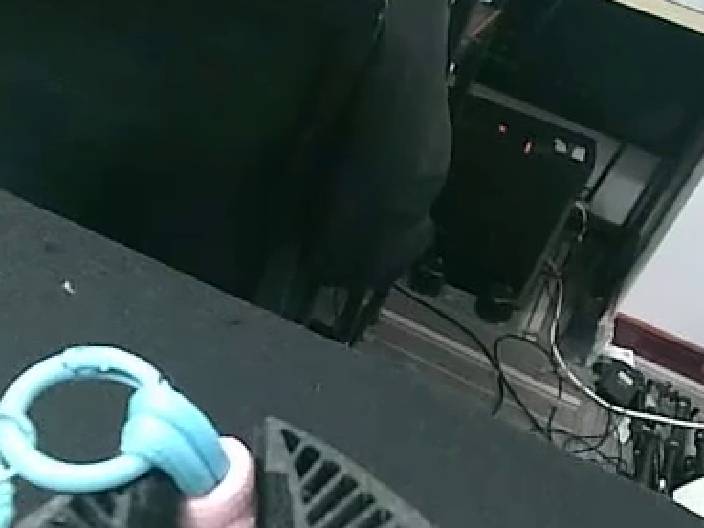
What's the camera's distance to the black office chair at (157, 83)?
Around 59.7 cm.
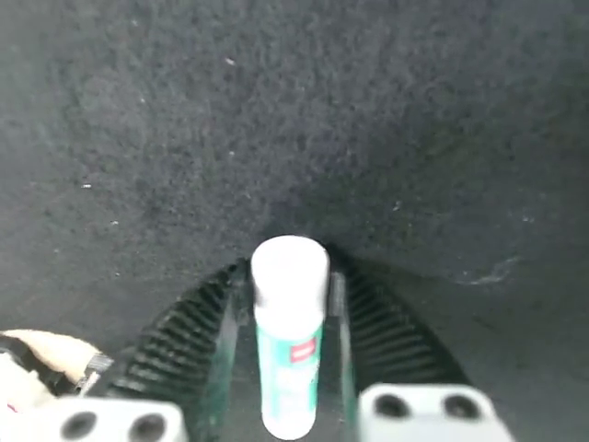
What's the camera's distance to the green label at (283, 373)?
Around 13.8 cm.
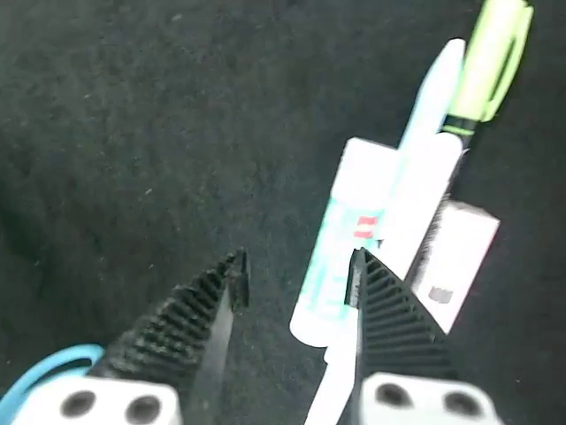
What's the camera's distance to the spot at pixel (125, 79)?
Around 15.7 cm.
